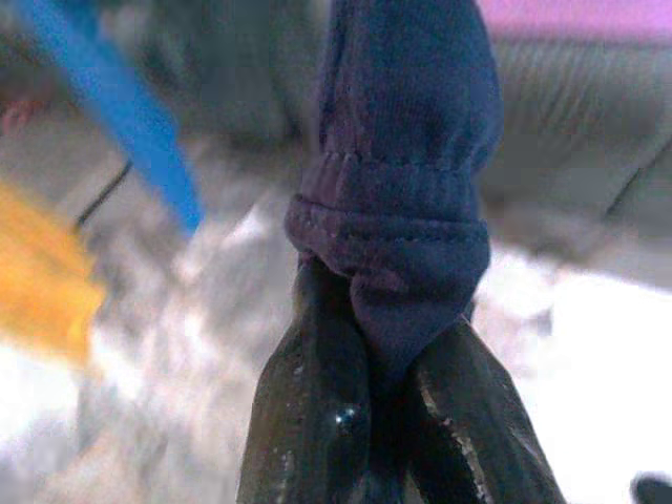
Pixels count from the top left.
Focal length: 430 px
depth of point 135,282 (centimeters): 104.1
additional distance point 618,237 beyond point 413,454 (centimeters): 81.3
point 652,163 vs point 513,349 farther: point 513,349
